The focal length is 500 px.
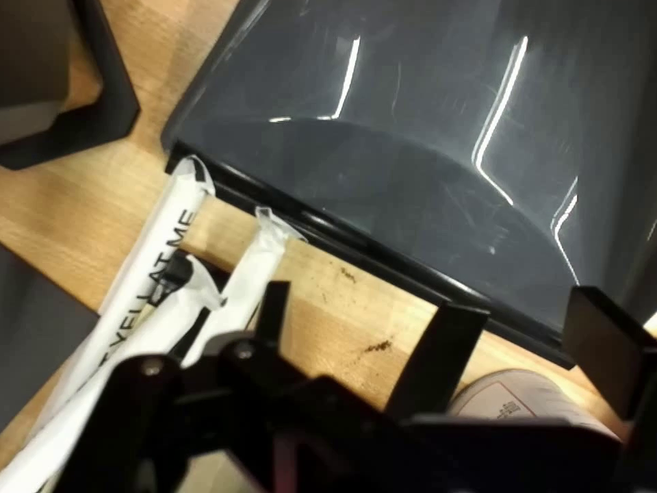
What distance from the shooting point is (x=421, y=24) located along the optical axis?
0.688 ft

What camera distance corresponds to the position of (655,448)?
0.251ft

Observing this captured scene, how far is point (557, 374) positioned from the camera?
26.3 centimetres

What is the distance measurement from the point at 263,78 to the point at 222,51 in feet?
0.060

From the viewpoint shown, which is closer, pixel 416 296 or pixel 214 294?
pixel 214 294

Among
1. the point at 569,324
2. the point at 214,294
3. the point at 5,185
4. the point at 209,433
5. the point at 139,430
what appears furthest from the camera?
the point at 5,185

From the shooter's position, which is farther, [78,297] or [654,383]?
[78,297]

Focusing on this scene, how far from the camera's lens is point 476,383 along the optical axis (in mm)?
254

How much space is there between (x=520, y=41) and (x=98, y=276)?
0.691ft

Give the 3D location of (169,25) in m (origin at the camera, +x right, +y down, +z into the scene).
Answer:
(-0.065, -0.090, 0.206)

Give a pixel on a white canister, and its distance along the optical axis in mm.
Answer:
[508,398], 234 mm

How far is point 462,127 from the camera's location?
0.722ft

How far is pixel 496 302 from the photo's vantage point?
0.244 meters

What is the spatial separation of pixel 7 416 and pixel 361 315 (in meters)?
0.155

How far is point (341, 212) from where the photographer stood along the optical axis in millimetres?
223

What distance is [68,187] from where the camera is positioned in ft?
0.695

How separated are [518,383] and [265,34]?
0.198 meters

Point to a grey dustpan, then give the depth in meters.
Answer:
(380, 177), 0.220 meters

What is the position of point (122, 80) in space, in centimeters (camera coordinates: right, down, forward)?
(-8.2, -6.6, 20.2)
